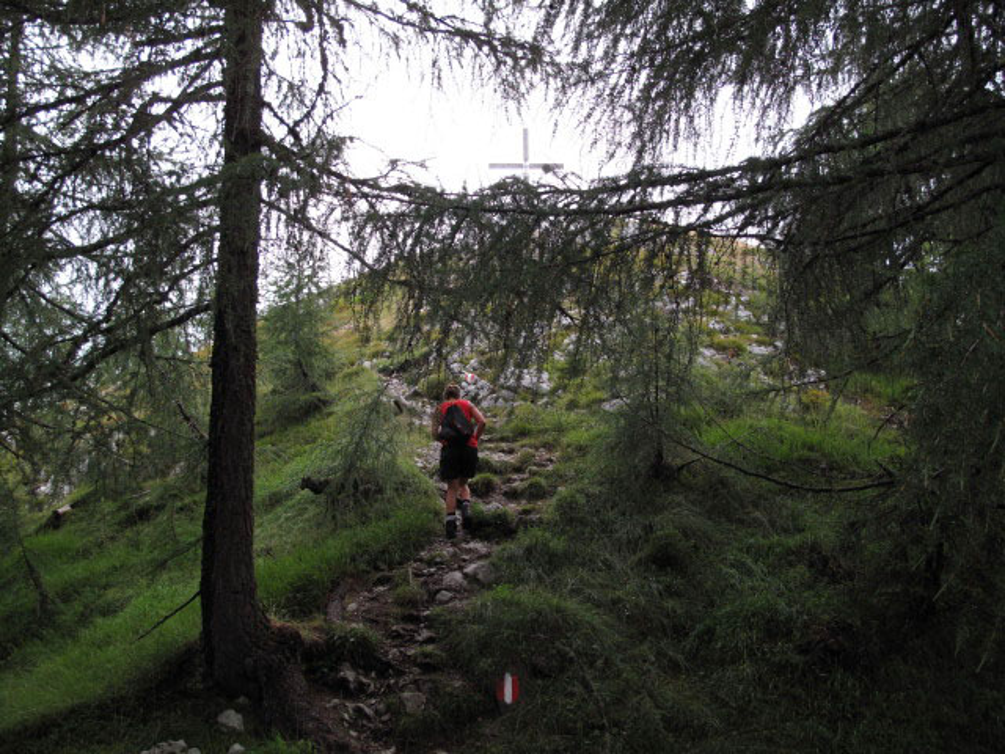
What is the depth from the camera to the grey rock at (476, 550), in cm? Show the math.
Edges: (458, 549), (491, 549)
Actual size parallel to the image plane ≈ 34.3 cm
Size in pixels = 491 - 458 = 33 px
Focal length ≈ 650 px
Distance = focal length * actual size / size in pixels = 650 * 34.3 / 33 = 675.6 cm
